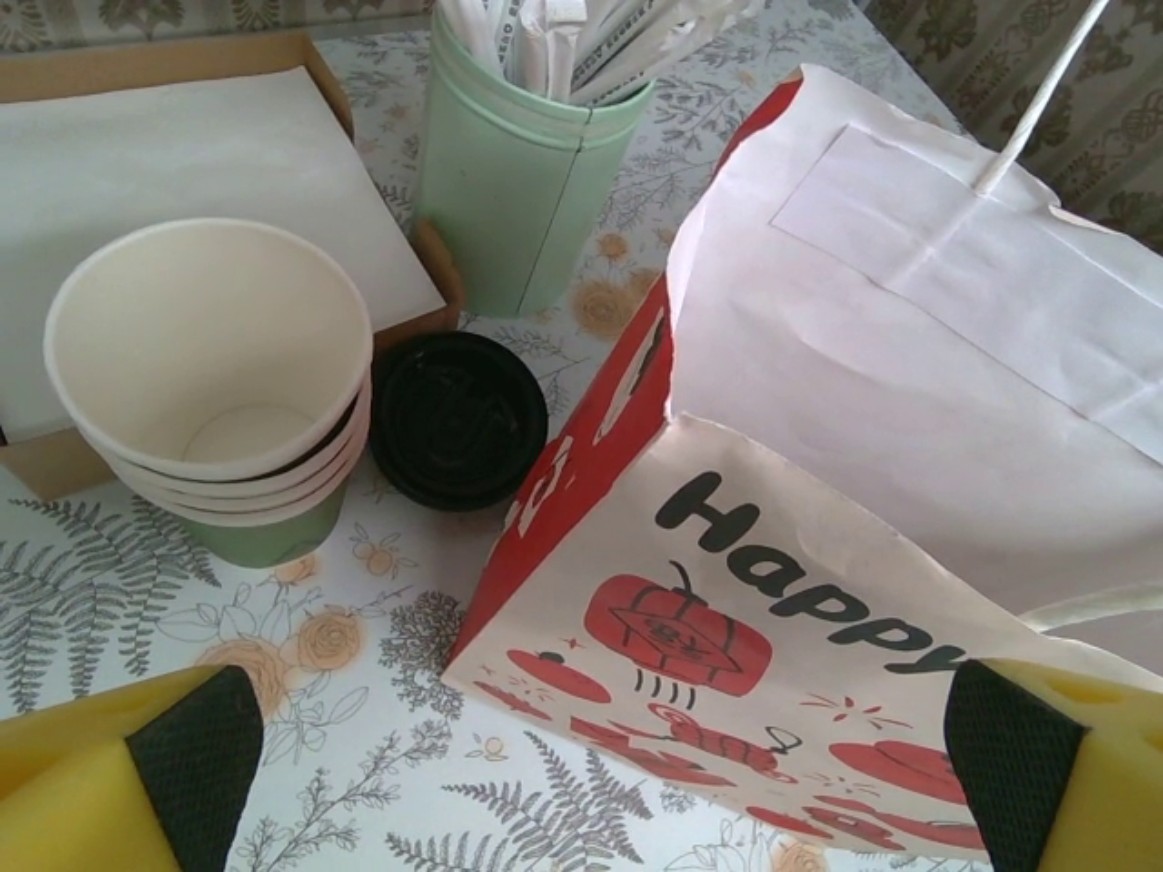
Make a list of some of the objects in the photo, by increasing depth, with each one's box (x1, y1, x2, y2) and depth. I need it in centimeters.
1. red white paper bag: [445, 67, 1163, 857]; 25.5 cm
2. white paper cup: [44, 218, 373, 481]; 26.6 cm
3. cardboard box: [0, 33, 463, 500]; 29.4 cm
4. green cylindrical container: [416, 11, 652, 316]; 33.7 cm
5. white paper sheet: [0, 69, 443, 441]; 35.0 cm
6. black plastic lid: [369, 332, 549, 510]; 37.0 cm

